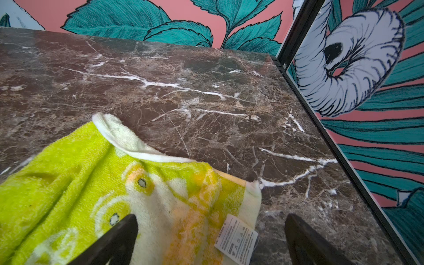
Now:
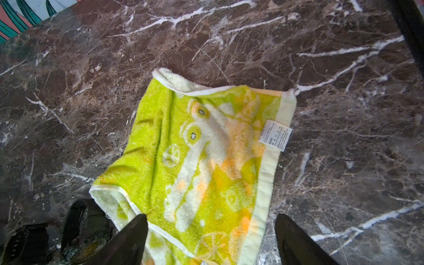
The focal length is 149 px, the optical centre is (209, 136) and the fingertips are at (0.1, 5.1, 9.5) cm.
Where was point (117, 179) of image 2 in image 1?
out of view
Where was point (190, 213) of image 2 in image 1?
out of view
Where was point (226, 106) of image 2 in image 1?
[178, 183]
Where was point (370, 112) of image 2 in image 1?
[332, 226]
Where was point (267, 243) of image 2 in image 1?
out of view
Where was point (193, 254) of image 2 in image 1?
out of view
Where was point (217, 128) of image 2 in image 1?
[158, 213]
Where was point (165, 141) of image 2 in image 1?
[58, 219]
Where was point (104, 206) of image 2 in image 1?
out of view
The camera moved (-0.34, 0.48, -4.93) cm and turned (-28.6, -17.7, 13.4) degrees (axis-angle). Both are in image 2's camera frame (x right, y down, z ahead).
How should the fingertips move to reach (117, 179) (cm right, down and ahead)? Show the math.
In image 1: out of view, so can't triangulate
Depth by eye ~ 21.3 cm
Right of the camera ~ -13.3 cm
Down from the camera ~ 5.7 cm
From the fingertips = (right, down, depth) - fingertips = (-13.3, 5.7, 21.3) - (0.1, 5.1, 9.5) = (-13.4, 0.6, 11.8) cm
Between the fingers? no
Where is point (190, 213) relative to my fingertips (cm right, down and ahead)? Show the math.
In image 1: out of view, so can't triangulate
Depth by eye ~ 20.0 cm
Right of the camera ~ -2.6 cm
Down from the camera ~ 9.7 cm
From the fingertips = (right, down, depth) - fingertips = (-2.6, 9.7, 20.0) - (0.1, 5.1, 9.5) = (-2.7, 4.6, 10.5) cm
Between the fingers? no
